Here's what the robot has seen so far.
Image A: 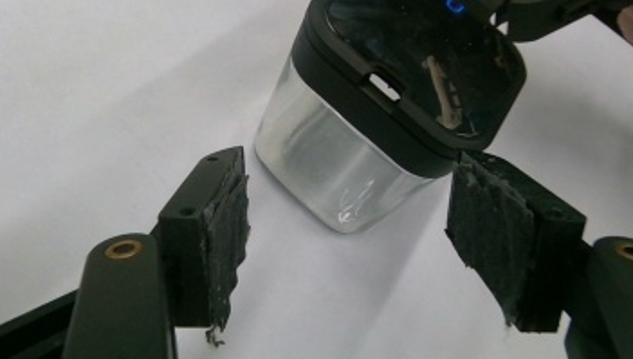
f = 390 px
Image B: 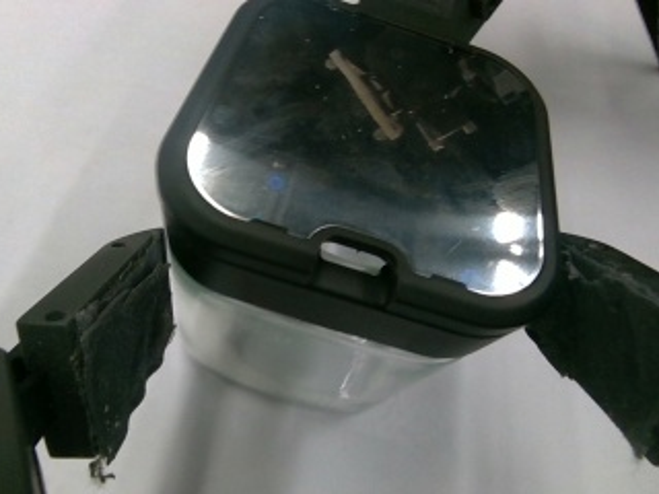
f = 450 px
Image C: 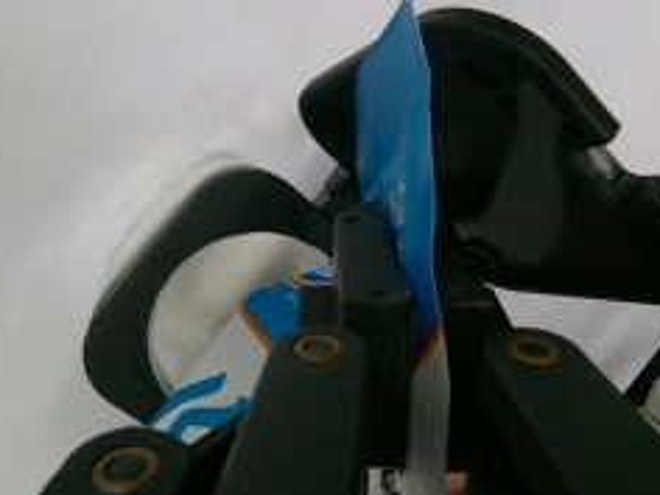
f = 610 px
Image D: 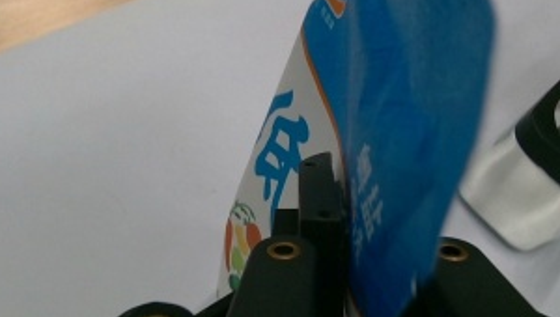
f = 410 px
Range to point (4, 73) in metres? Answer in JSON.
{"result_m": 0.263}

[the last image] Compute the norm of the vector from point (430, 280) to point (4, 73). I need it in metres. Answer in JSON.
{"result_m": 0.287}

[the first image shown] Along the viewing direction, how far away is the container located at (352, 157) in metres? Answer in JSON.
{"result_m": 0.143}

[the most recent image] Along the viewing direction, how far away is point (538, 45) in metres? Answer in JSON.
{"result_m": 0.403}

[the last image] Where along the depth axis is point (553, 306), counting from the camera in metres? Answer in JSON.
{"result_m": 0.248}

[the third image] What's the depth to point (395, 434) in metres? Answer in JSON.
{"result_m": 0.084}

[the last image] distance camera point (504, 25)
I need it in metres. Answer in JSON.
{"result_m": 0.410}

